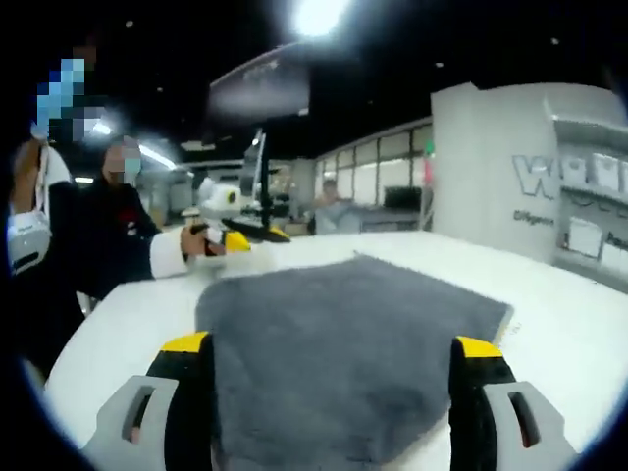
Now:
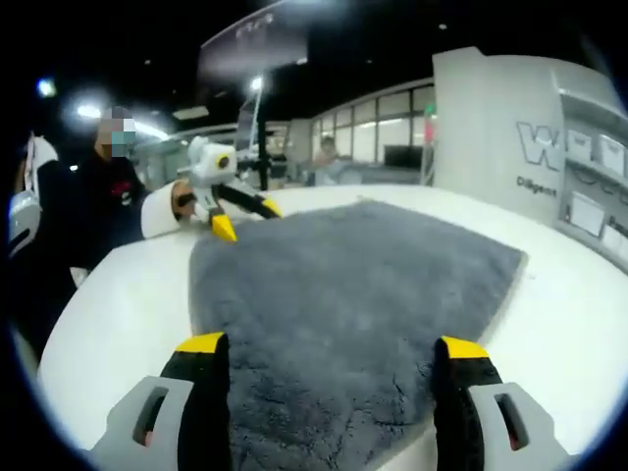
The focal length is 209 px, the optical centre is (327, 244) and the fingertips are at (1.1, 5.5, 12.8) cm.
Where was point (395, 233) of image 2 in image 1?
[386, 293]
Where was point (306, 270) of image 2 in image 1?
[300, 331]
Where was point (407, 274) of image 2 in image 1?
[393, 338]
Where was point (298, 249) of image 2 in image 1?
[293, 308]
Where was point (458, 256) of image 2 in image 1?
[443, 317]
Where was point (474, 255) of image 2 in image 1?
[458, 315]
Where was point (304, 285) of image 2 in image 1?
[297, 346]
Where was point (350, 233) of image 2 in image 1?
[343, 293]
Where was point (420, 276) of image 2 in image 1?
[405, 340]
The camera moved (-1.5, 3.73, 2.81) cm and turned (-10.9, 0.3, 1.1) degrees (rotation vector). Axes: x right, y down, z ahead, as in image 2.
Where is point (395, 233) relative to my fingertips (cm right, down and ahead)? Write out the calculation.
In image 1: (386, 293)
Lens distortion: too large to triangulate
Depth by eye: about 24.7 cm
Right of the camera: about 8.4 cm
Down from the camera: about -1.4 cm
From the fingertips = (right, down, depth) - fingertips = (8.4, -1.4, 24.7) - (1.1, 5.5, 12.8) = (7.3, -6.9, 11.9) cm
Would closing now pinch that exact spot? no
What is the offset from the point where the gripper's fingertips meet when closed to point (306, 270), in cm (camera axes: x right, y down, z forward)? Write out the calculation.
In image 1: (300, 331)
Lens distortion: too large to triangulate
Depth by eye: about 17.0 cm
Right of the camera = (x - centre x) * depth / focal length = (306 - 327) * 17.0 / 209 = -1.7 cm
Down from the camera = (y - centre y) * depth / focal length = (270 - 244) * 17.0 / 209 = 2.1 cm
From the fingertips = (right, down, depth) - fingertips = (-1.7, 2.1, 17.0) - (1.1, 5.5, 12.8) = (-2.8, -3.4, 4.2) cm
Would closing now pinch that exact spot? no
